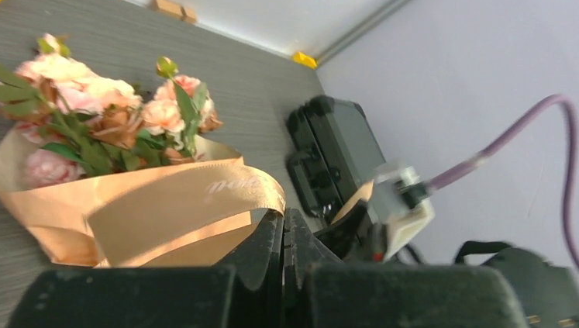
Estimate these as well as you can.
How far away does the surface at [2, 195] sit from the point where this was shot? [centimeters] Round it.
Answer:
28 centimeters
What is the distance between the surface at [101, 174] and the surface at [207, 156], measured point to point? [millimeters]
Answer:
215 millimeters
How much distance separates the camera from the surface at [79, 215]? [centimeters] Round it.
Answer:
28 centimeters
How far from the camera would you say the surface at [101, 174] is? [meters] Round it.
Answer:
0.32 meters
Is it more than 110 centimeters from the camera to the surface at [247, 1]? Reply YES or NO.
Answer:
NO
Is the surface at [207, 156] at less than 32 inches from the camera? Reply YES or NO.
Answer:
YES
